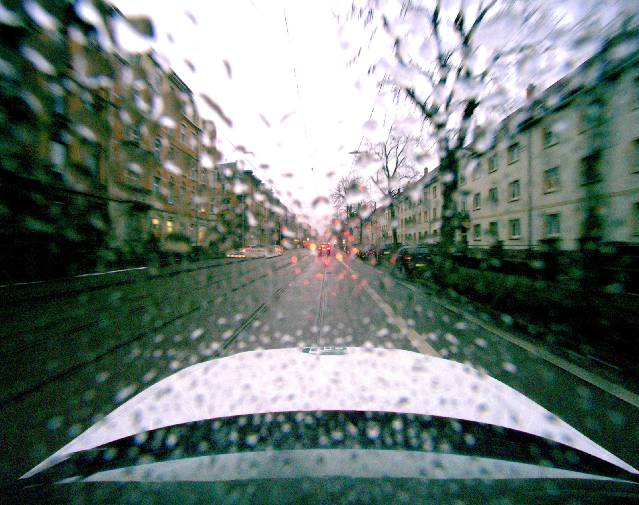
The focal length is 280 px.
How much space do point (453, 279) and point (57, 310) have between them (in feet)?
34.8

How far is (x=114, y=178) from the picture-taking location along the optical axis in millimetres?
22202

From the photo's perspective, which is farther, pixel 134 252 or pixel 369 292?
pixel 134 252

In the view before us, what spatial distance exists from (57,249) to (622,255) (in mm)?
20732

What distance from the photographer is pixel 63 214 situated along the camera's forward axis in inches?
721

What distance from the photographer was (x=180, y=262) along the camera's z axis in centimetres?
2135

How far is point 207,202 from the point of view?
127 ft

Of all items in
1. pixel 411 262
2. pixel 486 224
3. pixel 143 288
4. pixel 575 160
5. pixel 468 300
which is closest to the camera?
pixel 468 300

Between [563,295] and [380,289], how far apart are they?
5.35m

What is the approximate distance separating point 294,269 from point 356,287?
25.7 ft

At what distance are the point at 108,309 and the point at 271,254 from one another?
89.9 ft

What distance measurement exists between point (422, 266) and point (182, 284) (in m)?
11.2

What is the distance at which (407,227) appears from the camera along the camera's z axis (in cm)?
5093

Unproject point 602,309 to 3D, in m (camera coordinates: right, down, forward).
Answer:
(4.31, 0.85, 4.21)

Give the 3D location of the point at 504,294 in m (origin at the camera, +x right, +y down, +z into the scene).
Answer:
(4.23, 0.94, 6.33)

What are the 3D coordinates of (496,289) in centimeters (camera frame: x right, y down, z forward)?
(432, 89, 676)

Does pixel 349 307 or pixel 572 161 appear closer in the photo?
pixel 349 307

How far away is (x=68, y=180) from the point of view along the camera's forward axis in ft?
60.0

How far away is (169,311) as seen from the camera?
21.2 ft

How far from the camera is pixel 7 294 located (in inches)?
316

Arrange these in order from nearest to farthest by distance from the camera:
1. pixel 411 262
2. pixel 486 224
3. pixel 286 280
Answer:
pixel 286 280, pixel 411 262, pixel 486 224

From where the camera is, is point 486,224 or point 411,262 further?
point 486,224

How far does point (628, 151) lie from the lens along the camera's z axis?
43.7 feet
